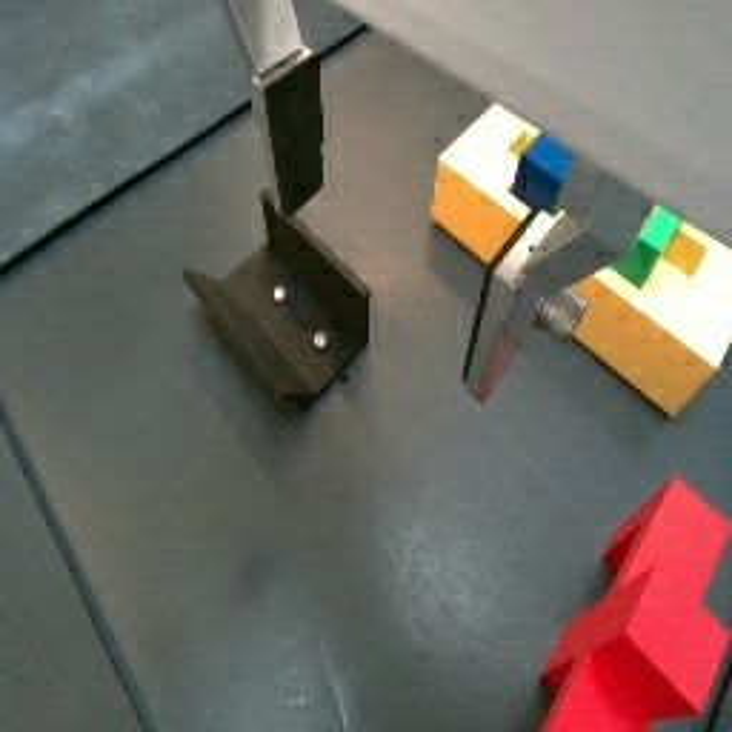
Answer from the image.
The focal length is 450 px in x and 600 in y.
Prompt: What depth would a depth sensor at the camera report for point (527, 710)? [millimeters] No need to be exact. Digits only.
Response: 253

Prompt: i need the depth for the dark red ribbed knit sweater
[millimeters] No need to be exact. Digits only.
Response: dark red ribbed knit sweater not found

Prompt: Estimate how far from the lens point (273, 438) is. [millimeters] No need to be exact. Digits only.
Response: 325

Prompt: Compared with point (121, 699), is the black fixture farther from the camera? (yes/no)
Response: yes

